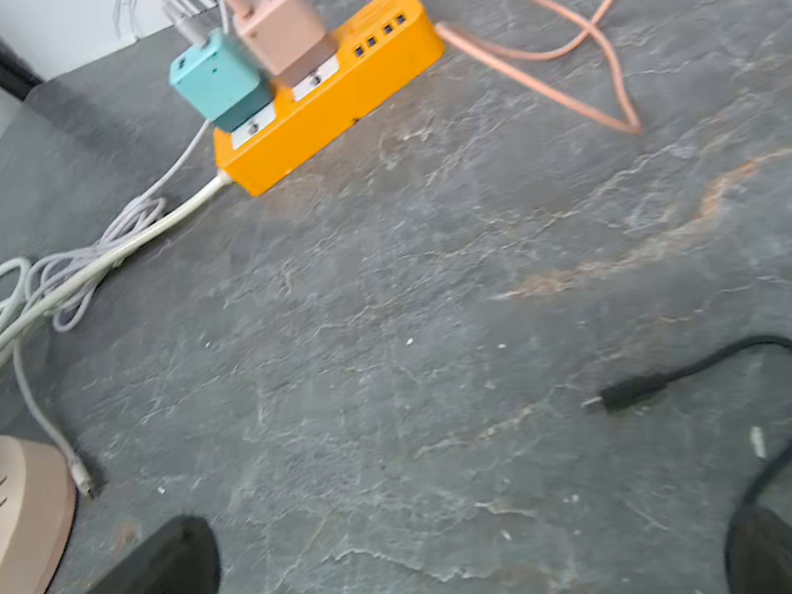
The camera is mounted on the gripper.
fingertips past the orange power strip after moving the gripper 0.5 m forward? Yes.
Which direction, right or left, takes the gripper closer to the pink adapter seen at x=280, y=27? Left.
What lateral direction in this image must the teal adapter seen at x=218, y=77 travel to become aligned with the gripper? Right.
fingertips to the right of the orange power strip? Yes.
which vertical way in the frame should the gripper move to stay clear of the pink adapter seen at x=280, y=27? Down.
